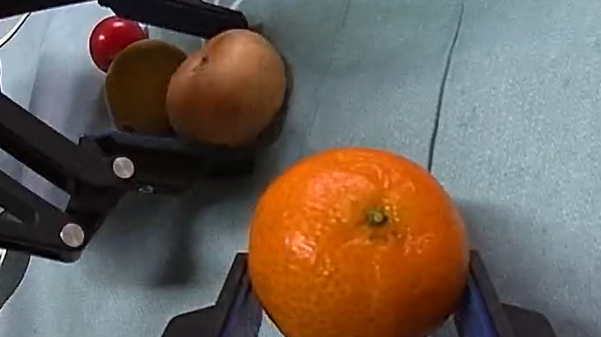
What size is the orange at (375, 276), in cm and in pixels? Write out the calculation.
Real size ~ 4.2 cm
Edge pixels: (286, 169), (425, 335)
Size in the image = sqrt((425 - 286)**2 + (335 - 169)**2) = 217 px
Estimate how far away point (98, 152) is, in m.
0.148
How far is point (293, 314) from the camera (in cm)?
9.4
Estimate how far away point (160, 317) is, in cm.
17.1
